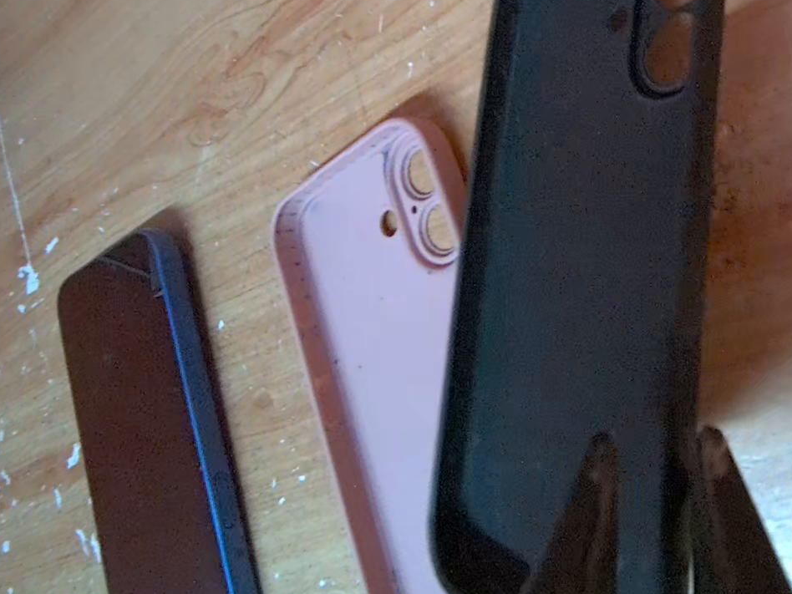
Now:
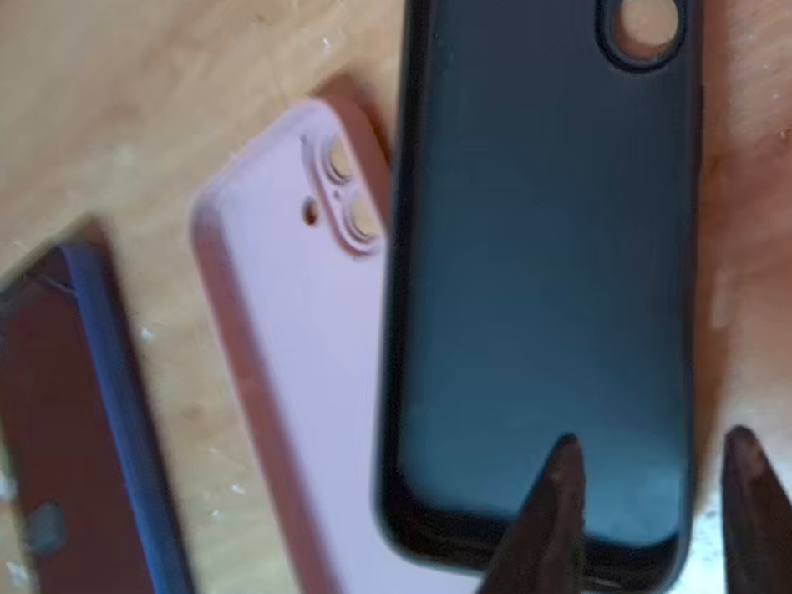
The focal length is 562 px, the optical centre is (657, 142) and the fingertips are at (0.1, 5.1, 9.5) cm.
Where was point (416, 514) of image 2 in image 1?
[467, 538]
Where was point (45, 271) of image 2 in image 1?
[125, 257]
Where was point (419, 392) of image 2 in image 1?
[479, 399]
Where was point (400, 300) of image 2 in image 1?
[465, 313]
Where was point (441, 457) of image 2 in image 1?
[495, 467]
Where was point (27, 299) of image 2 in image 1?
[107, 282]
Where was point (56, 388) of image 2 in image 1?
[133, 370]
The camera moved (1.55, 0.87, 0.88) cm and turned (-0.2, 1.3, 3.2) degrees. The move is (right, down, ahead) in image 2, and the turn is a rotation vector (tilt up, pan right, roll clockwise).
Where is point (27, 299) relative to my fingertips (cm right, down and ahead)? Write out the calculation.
Match in image 1: (107, 282)
Lens distortion: small
Corrected for the turn = (107, 282) rotated by (0.2, -1.3, -3.2) degrees = (91, 315)
Parallax in x = 91 - 27 = 64 px
Pixels from centre = 91 - 657 = -566 px
Depth = (focal length * move right - pixels from centre * move ahead) / parallax = (562 * 1.55 - (-566) * 0.88) / 64 = (871.1 - (-498.08)) / 64 = 1369.18 / 64 = 21.4 cm
Right of the camera: about -24.1 cm
Down from the camera: about 5.6 cm
Offset = (right, down, depth) - fingertips = (-24.1, 5.6, 21.4) - (0.1, 5.1, 9.5) = (-24.2, 0.5, 11.9) cm
Between the fingers? no
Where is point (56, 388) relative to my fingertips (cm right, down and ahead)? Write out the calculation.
Match in image 1: (133, 370)
Lens distortion: small
Corrected for the turn = (133, 370) rotated by (0.2, -1.3, -3.2) degrees = (123, 402)
Parallax in x = 123 - 56 = 67 px
Pixels from centre = 123 - 657 = -534 px
Depth = (focal length * move right - pixels from centre * move ahead) / parallax = (562 * 1.55 - (-534) * 0.88) / 67 = (871.1 - (-469.92)) / 67 = 1341.02 / 67 = 20.0 cm
Right of the camera: about -21.5 cm
Down from the camera: about 8.2 cm
Offset = (right, down, depth) - fingertips = (-21.5, 8.2, 20.0) - (0.1, 5.1, 9.5) = (-21.6, 3.1, 10.5) cm
Between the fingers? no
